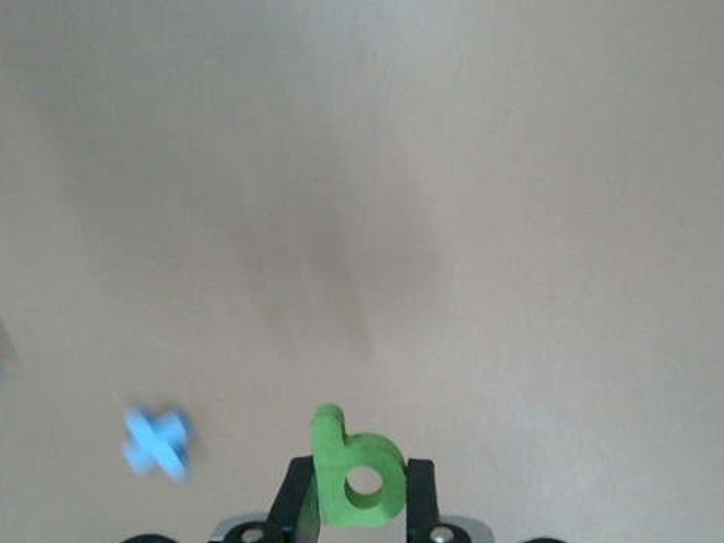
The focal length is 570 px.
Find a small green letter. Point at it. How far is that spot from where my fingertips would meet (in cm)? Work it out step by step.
Where the fingertips would meet: at (361, 514), depth ≈ 16.4 cm
Small green letter: at (338, 453), depth ≈ 15.4 cm
Ahead = object depth - fingertip depth = 15.4 - 16.4 = -1.0 cm
Right of the fingertips ≈ -0.5 cm
Down from the fingertips ≈ -2.0 cm
Distance = √(ahead² + right² + down²) = √((-1.0)² + (-0.5)² + (-2.0)²) = 2.3 cm
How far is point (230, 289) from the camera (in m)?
0.240
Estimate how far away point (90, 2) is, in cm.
22.7
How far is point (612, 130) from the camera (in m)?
0.231
